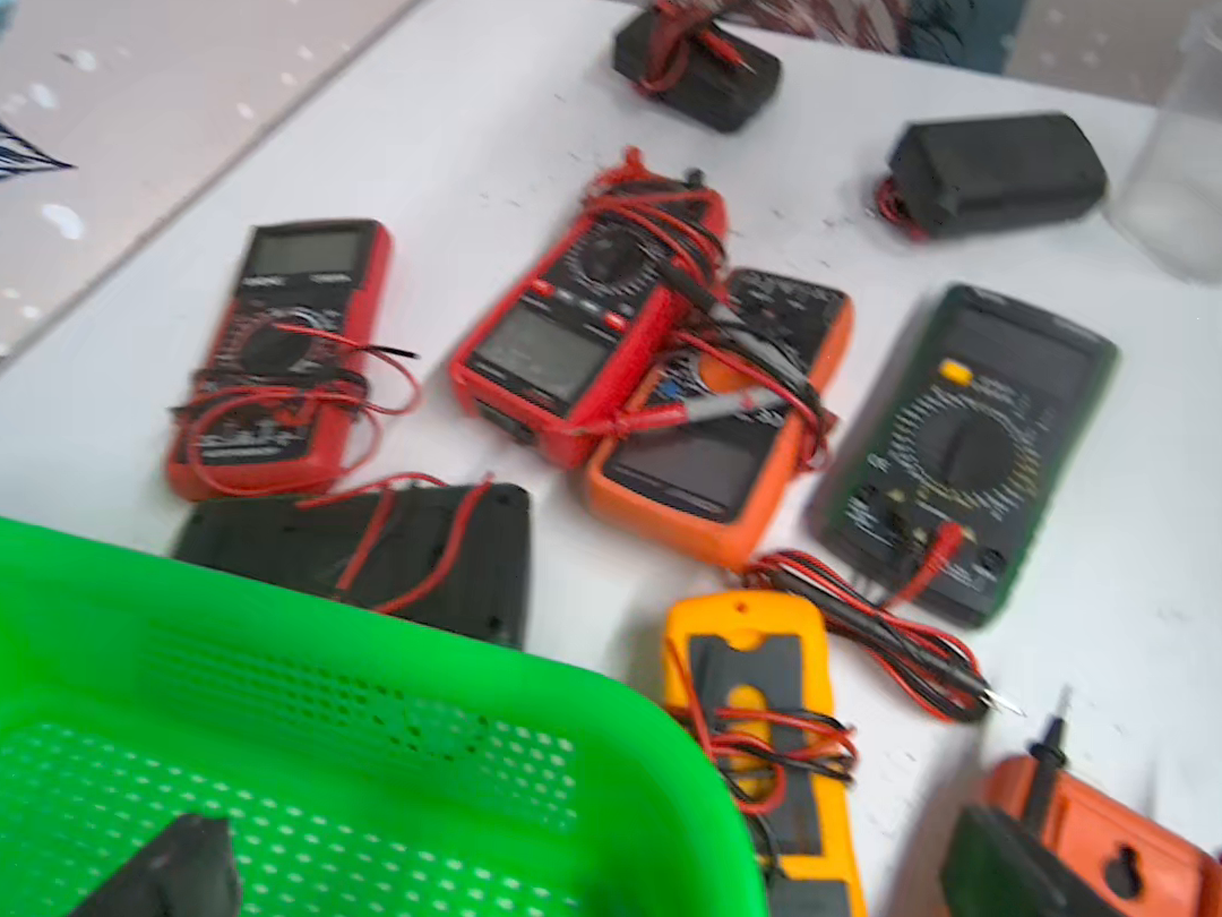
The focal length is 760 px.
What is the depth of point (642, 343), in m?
0.382
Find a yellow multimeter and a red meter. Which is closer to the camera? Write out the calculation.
Yellow multimeter: pixel (750, 640), depth: about 29.3 cm
Red meter: pixel (547, 371), depth: about 37.5 cm
Compare the depths: 29.3 < 37.5
Answer: yellow multimeter
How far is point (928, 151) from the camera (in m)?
0.438
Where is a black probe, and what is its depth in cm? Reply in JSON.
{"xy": [1044, 748], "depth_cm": 26.5}
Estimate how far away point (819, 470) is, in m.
0.378
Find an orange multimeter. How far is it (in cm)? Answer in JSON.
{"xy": [689, 485], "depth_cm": 33.3}
